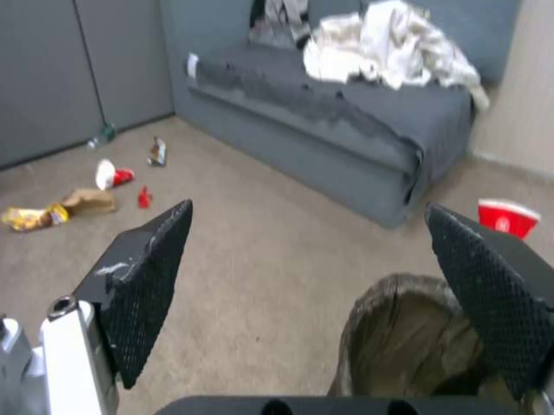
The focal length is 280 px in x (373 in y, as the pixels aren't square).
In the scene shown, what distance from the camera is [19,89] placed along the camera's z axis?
1228 mm

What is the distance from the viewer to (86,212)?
1.027 metres

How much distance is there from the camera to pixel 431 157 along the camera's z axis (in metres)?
0.818

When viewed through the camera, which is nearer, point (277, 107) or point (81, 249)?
point (81, 249)

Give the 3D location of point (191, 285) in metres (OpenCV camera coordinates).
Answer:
(-0.237, 0.148, 0.778)

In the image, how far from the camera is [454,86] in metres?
1.054

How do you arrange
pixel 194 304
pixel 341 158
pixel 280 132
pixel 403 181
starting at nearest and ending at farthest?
pixel 194 304 → pixel 403 181 → pixel 341 158 → pixel 280 132

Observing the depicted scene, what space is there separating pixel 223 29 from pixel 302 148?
2.852ft

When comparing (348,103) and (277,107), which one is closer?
(348,103)

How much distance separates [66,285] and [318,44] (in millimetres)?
1134

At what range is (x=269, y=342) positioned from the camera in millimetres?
659

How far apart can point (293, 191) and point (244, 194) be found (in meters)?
0.193

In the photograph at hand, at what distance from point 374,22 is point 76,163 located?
4.562 feet

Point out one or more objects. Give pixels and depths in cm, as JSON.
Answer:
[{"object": "can", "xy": [404, 347], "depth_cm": 44.3}]

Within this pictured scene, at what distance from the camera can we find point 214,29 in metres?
1.552

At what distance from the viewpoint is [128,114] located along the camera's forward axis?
62.46 inches

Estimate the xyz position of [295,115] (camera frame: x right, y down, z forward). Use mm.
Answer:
(66, -272, 1045)

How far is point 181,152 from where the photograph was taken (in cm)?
138.4
